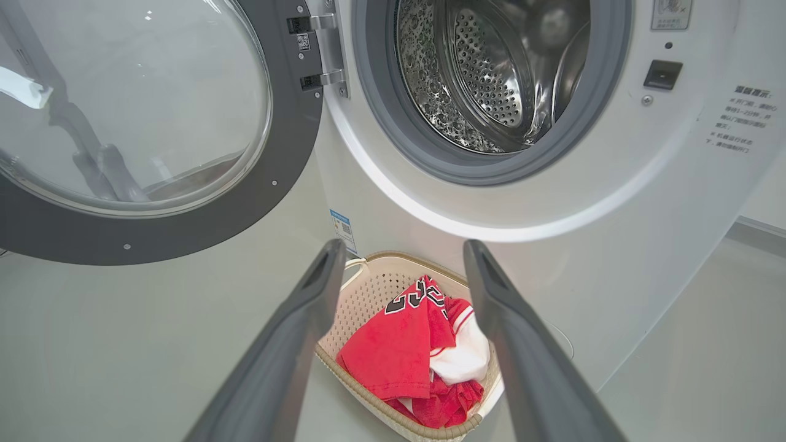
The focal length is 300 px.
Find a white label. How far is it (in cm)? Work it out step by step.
Position in the image: (675, 16)
Edge pixels: (653, 15), (689, 15)
Size in pixels = 689 - 653 = 36 px
Actual size ≈ 2.5 cm
Distance = focal length · actual size / size in pixels = 300 · 2.5 / 36 = 20.8 cm
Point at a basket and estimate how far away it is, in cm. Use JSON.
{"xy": [391, 269], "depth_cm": 56.1}
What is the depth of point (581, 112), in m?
0.286
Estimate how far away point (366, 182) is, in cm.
52.8
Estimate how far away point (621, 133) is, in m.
0.277
